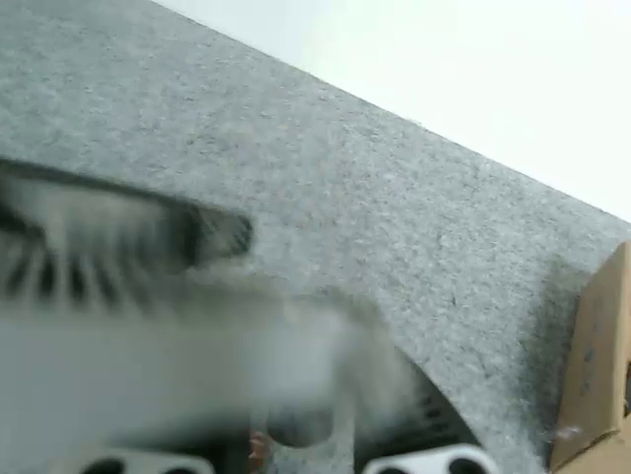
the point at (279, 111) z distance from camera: 17 inches
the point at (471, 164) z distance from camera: 17 inches
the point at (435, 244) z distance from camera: 13 inches
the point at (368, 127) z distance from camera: 18 inches
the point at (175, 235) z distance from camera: 4 inches
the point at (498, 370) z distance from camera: 10 inches
